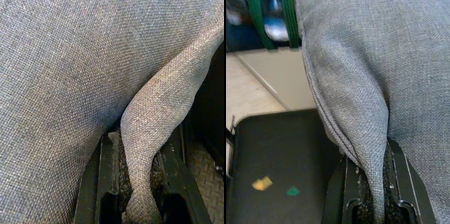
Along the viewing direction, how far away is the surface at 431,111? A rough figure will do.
approximately 4 inches

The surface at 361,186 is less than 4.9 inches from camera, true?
yes

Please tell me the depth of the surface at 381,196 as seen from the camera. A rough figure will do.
approximately 3 inches

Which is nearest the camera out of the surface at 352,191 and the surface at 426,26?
the surface at 352,191

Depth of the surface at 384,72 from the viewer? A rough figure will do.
approximately 4 inches

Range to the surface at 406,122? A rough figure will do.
approximately 4 inches

